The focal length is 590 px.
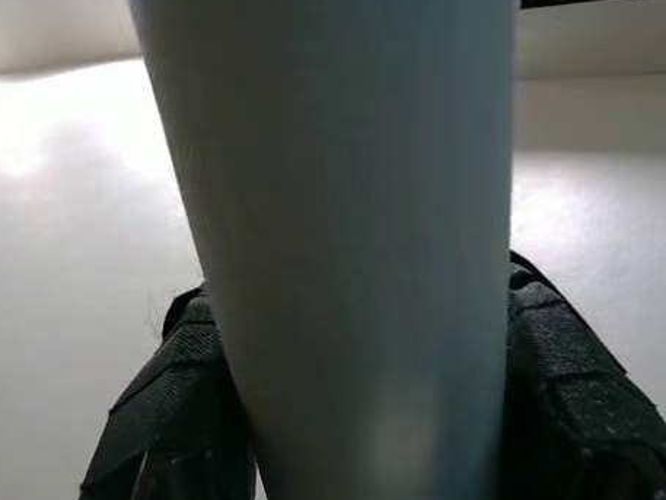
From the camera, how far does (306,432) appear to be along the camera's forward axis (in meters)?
0.07

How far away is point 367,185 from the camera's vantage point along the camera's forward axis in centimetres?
5.3

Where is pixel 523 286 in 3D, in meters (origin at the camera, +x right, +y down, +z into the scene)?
(0.025, 0.005, 0.080)

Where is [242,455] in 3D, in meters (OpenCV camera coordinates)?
(-0.011, 0.025, 0.072)

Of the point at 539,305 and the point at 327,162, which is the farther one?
the point at 539,305

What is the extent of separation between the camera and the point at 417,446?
6.5 centimetres

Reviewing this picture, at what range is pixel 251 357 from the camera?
6.4cm

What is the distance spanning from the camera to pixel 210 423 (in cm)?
6.2

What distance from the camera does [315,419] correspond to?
64 millimetres

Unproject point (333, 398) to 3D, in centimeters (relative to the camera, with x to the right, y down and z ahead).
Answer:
(0.0, 1.5, 6.2)

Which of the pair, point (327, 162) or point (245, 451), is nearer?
point (327, 162)

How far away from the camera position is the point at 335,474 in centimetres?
6.7

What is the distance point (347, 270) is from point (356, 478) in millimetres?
26

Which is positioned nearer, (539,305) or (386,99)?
(386,99)

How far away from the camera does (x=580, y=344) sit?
0.07 metres

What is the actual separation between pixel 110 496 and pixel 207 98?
41 mm

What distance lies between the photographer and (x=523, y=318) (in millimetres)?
73

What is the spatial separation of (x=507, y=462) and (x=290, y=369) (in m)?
0.03

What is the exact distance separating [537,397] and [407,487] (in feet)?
0.06

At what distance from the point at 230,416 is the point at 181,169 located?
29 millimetres

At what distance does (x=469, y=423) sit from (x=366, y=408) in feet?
0.04
